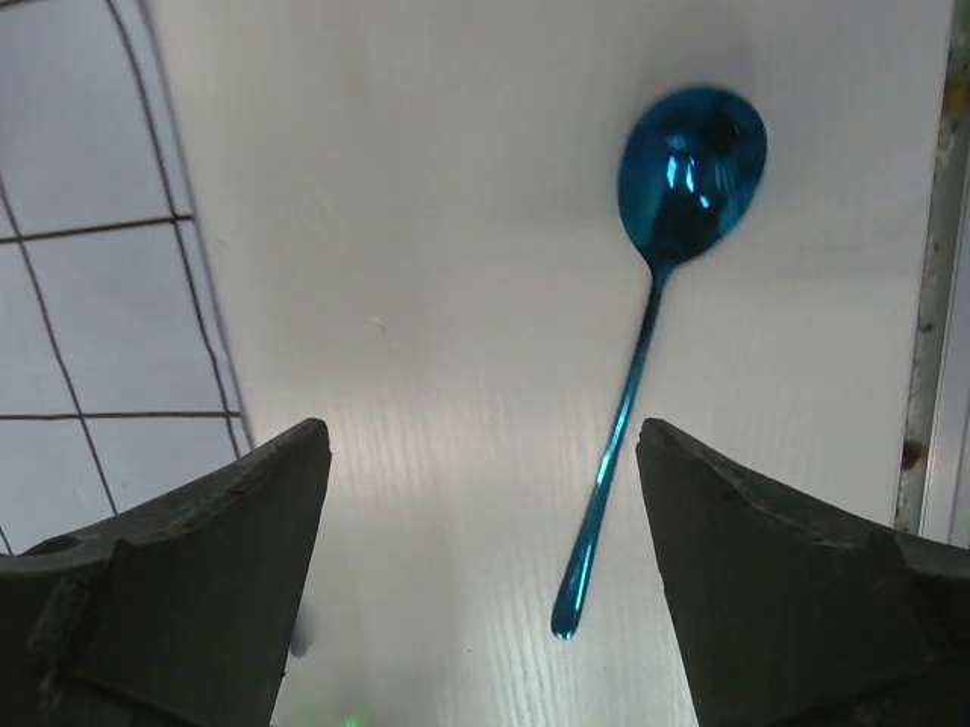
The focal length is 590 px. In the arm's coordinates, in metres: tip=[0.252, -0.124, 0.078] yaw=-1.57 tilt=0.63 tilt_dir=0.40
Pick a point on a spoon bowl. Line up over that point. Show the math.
Spoon bowl: pixel (691, 165)
Spot straight below the gripper: (534, 352)
Gap right in the picture ≈ 0.046 m
Gap up in the picture ≈ 0.064 m
Picture right, in the arm's axes = (cos(yaw), sin(yaw)) = (cos(-1.57), sin(-1.57)) = (0.001, -1.000)
Picture up, in the arm's axes = (-sin(yaw), cos(yaw)) = (1.000, 0.001)
Move = gap right · picture right + gap up · picture up = 0.046 · (0.001, -1.000) + 0.064 · (1.000, 0.001) = (0.064, -0.046) m
New position = tip + move = (0.252, -0.124) + (0.064, -0.046) = (0.316, -0.170) m
Length of the move = √(0.064² + (-0.046)²) = 0.079 m
Lined up before moving (within 0.02 m)? 0.079 ≥ 0.02, so no
